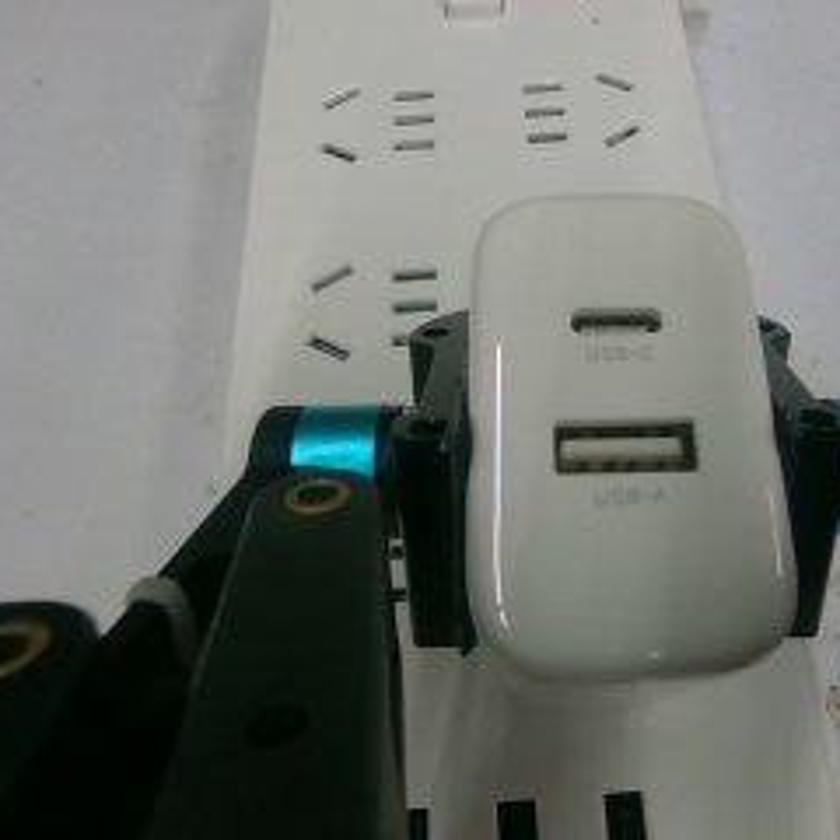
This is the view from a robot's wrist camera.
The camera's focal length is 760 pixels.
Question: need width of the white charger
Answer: 3.2 centimeters

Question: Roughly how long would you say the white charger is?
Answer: 5.6 centimeters

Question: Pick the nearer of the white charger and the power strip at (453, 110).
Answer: The white charger

